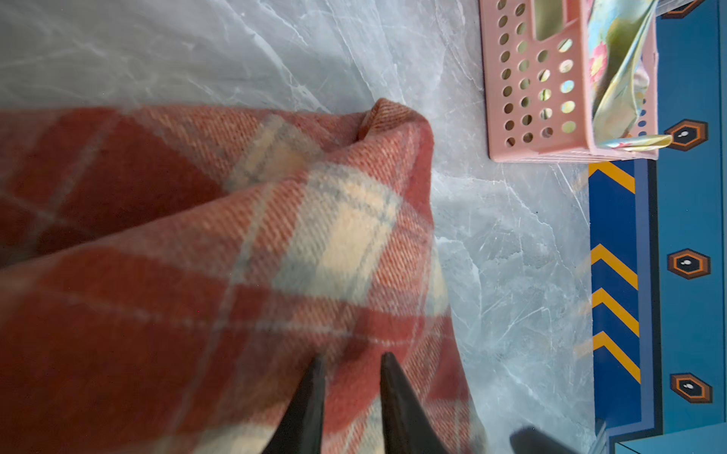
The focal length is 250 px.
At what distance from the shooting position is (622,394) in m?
0.493

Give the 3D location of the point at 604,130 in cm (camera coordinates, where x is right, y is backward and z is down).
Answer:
(30.8, -31.3, -10.6)

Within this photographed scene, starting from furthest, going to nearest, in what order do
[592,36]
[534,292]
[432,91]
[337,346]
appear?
[534,292] > [592,36] > [432,91] > [337,346]

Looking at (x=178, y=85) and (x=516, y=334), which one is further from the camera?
(x=516, y=334)

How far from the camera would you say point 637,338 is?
1.544 feet

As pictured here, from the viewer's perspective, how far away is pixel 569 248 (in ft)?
1.323

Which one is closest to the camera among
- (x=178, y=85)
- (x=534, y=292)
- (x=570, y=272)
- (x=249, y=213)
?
(x=249, y=213)

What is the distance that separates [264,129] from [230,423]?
4.24 inches

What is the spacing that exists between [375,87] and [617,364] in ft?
2.244

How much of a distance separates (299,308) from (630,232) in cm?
65.0

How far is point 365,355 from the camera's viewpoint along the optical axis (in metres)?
0.104

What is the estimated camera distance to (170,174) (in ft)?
0.316

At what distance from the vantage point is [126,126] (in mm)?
89

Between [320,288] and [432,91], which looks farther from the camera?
[432,91]

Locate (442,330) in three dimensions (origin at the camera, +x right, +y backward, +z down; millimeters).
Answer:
(58, -168, 66)

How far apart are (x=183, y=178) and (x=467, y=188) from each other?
22.8 cm

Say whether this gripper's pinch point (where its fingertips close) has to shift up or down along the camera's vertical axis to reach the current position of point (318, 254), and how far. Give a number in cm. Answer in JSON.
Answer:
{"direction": "up", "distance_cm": 4.1}

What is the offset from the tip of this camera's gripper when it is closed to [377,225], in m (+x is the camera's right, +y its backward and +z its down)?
(0.009, -0.002, -0.050)

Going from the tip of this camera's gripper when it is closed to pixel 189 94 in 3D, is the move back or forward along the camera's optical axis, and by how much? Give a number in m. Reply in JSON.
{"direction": "forward", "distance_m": 0.024}

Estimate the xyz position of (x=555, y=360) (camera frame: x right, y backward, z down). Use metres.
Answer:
(0.293, -0.370, 0.188)

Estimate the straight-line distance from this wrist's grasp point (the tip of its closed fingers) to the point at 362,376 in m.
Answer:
0.016

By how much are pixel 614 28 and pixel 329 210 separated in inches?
15.79

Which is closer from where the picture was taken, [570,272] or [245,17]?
[245,17]

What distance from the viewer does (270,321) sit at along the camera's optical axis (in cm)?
7.9

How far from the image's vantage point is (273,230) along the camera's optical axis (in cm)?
7.3

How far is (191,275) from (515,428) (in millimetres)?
392

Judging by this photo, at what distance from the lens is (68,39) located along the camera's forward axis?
96 millimetres
